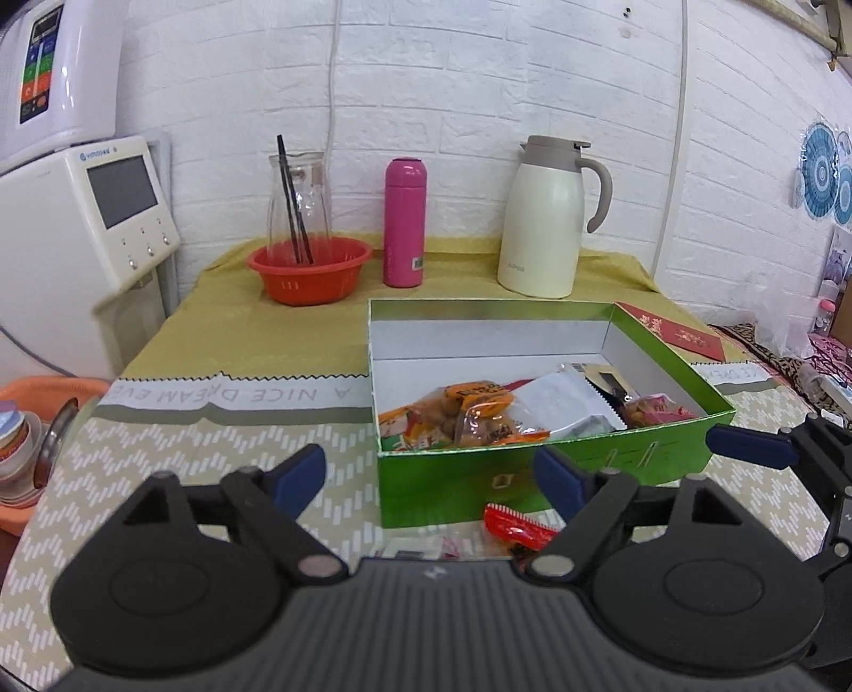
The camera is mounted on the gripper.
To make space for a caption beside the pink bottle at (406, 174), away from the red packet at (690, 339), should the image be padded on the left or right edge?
left
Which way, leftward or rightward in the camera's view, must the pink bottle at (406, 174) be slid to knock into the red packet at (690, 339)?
rightward
